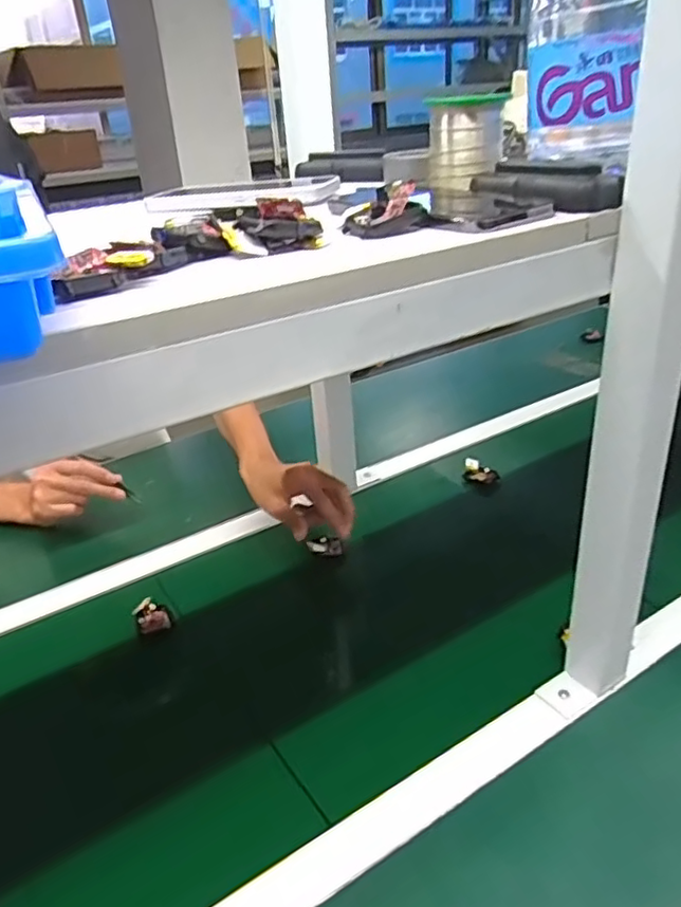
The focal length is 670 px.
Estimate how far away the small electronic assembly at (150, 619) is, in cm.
74.2
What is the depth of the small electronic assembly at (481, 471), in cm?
96.4
